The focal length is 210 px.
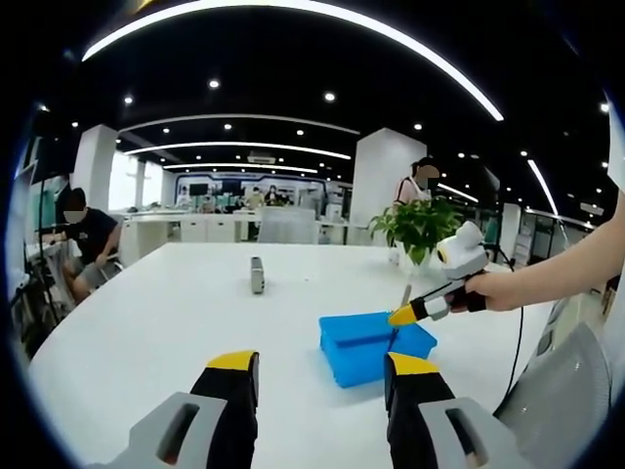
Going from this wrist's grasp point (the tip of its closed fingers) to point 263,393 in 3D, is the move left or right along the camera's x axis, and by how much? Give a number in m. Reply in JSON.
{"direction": "left", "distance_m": 0.083}

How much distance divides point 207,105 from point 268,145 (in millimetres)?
2079

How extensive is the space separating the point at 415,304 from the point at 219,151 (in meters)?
5.967

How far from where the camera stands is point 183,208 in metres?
4.297

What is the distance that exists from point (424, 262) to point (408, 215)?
0.668ft

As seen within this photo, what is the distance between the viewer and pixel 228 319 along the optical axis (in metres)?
0.377

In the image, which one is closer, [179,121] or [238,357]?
[238,357]

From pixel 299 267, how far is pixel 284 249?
0.304 m

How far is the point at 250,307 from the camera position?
1.441 ft

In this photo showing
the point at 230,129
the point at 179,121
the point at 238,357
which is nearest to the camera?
the point at 238,357

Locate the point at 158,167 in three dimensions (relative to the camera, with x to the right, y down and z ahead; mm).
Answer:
(-5111, -2673, 4407)

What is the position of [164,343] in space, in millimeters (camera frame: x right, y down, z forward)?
(-276, 155, 252)

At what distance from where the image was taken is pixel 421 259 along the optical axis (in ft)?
2.338

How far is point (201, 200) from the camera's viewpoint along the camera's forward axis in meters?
4.615

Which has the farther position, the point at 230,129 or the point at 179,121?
the point at 230,129

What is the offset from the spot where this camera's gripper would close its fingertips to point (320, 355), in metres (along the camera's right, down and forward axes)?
(-0.009, 0.110, 0.199)

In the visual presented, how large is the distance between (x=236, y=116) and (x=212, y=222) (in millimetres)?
2177

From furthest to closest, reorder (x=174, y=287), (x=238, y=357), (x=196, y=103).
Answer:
(x=196, y=103) → (x=174, y=287) → (x=238, y=357)

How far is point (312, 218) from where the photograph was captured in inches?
70.43

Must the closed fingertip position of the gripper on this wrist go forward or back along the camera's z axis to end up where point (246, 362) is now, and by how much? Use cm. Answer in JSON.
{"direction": "back", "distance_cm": 2.8}

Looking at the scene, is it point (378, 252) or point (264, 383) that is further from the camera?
point (378, 252)

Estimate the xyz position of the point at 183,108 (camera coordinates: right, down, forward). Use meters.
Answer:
(-2.435, -2.506, 2.249)

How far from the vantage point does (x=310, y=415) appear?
0.630ft

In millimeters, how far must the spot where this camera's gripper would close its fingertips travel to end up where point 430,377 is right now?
63

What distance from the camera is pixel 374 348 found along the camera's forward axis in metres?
0.336

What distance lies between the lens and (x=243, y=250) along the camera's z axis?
0.943 m

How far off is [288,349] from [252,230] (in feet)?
11.641
